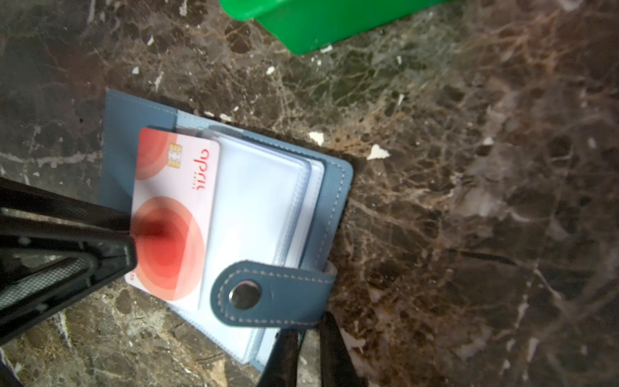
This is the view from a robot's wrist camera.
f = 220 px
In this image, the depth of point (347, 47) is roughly 97 mm.
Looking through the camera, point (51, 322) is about 181 mm away.
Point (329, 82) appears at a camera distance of 100 mm.
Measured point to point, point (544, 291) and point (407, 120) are 75 mm apart.
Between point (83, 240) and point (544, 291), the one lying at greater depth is point (83, 240).
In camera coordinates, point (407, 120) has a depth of 90 mm.
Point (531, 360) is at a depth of 78 mm.
